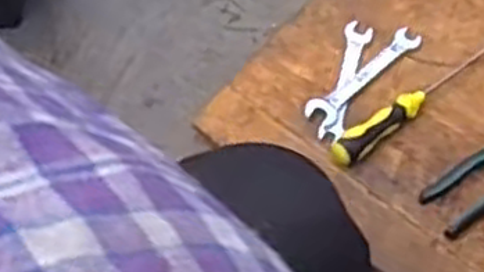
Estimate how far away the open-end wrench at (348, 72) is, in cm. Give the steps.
Edge pixels: (356, 20), (323, 140)
Physical span across the line of sight ≈ 13.5 cm
Span in the image = √((356 - 323)² + (140 - 20)²) = 124 px
Focal length ≈ 920 px
Depth = focal length × physical span / span in the image = 920 × 13.5 / 124 = 100.2 cm
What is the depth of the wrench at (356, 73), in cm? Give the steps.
Edge pixels: (306, 117), (407, 27)
Physical span across the line of sight ≈ 14.7 cm
Span in the image = √((407 - 306)² + (117 - 27)²) = 135 px
Depth = focal length × physical span / span in the image = 920 × 14.7 / 135 = 100.2 cm
